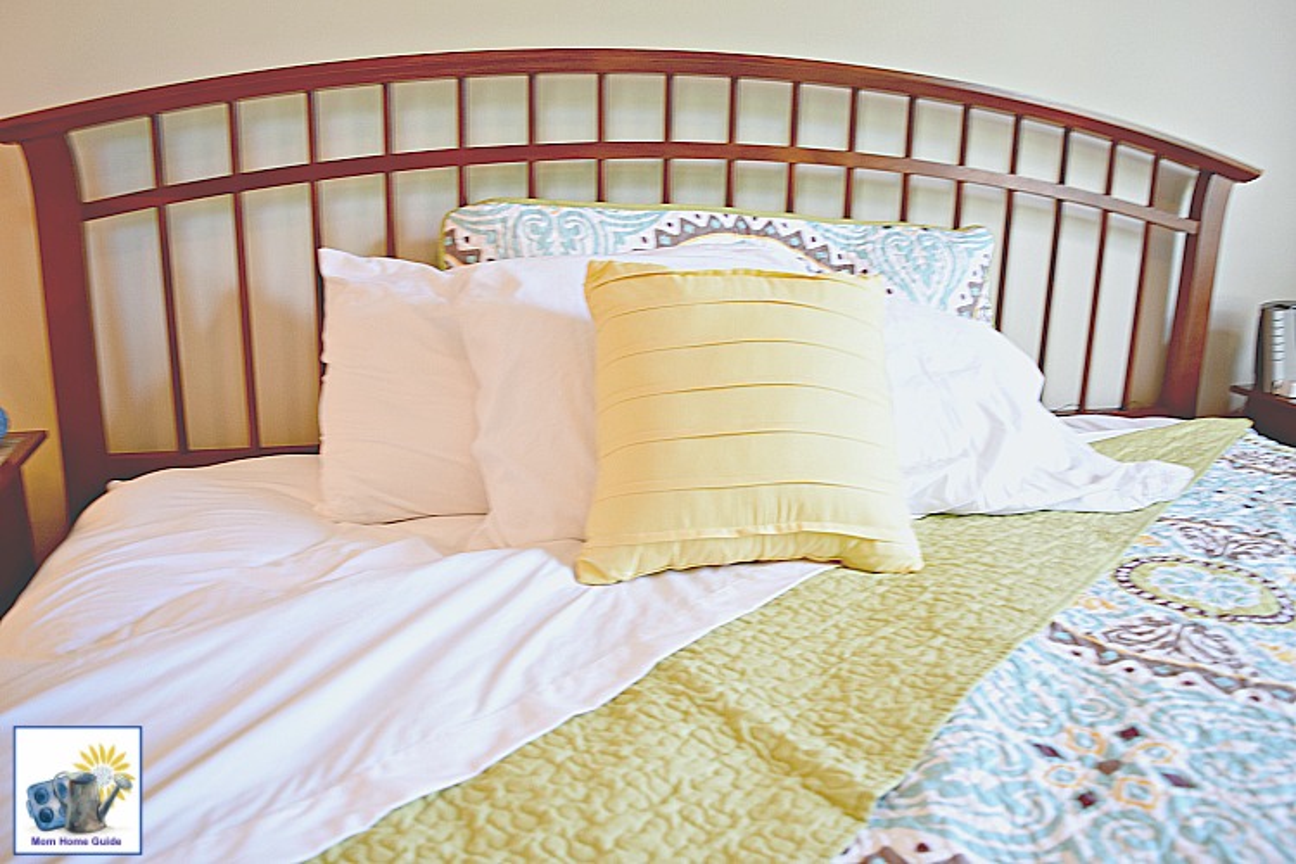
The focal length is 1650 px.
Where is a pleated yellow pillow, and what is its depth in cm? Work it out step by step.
Pixel: (742, 424)
Opposite edges: (586, 296), (921, 559)
Span in the image = sqrt((921 - 586)^2 + (559 - 296)^2) = 426 px
Real span: about 50.3 cm
Depth = focal length * real span / span in the image = 1650 * 50.3 / 426 = 194.8 cm
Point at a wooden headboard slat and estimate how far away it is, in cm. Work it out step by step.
Pixel: (626, 151)
Opposite edges: (90, 203), (1196, 228)
Span in the image = sqrt((1196 - 90)^2 + (228 - 203)^2) = 1106 px
Real span: about 169.6 cm
Depth = focal length * real span / span in the image = 1650 * 169.6 / 1106 = 253.0 cm
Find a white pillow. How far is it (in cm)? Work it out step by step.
Pixel: (925, 367)
Opposite edges: (474, 372), (1189, 470)
Span in the image = sqrt((1189 - 474)^2 + (470 - 372)^2) = 722 px
Real span: about 94.8 cm
Depth = focal length * real span / span in the image = 1650 * 94.8 / 722 = 216.6 cm
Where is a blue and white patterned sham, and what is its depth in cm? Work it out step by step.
Pixel: (819, 241)
Opposite edges: (446, 220), (985, 261)
Span in the image = sqrt((985 - 446)^2 + (261 - 220)^2) = 541 px
Real span: about 82.7 cm
Depth = focal length * real span / span in the image = 1650 * 82.7 / 541 = 252.2 cm
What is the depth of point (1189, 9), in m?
2.893
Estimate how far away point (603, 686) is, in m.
1.664
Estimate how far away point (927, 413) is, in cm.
218.2
